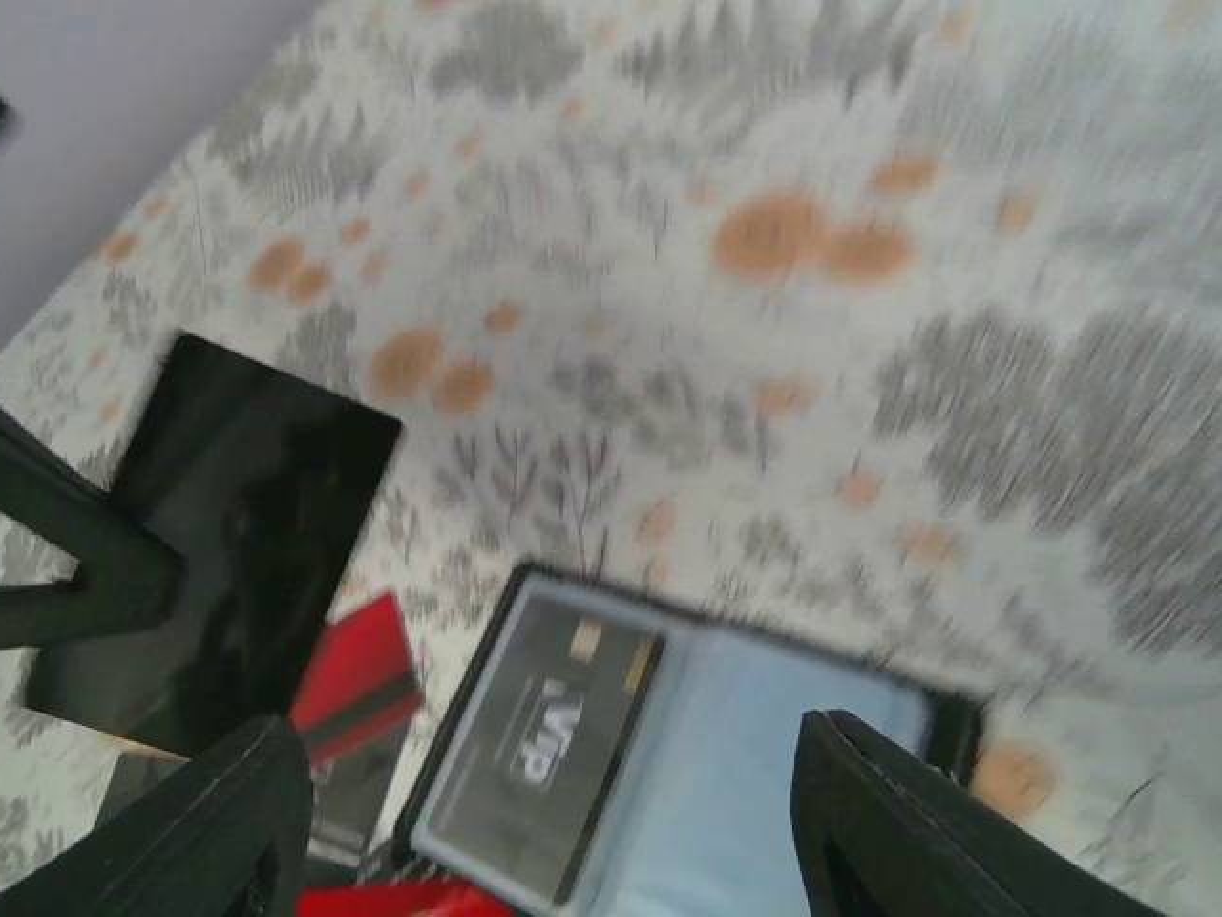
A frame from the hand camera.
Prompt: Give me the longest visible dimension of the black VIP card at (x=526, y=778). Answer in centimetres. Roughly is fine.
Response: Probably 8 cm.

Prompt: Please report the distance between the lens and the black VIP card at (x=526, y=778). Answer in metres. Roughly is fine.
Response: The black VIP card at (x=526, y=778) sits about 0.26 m away.

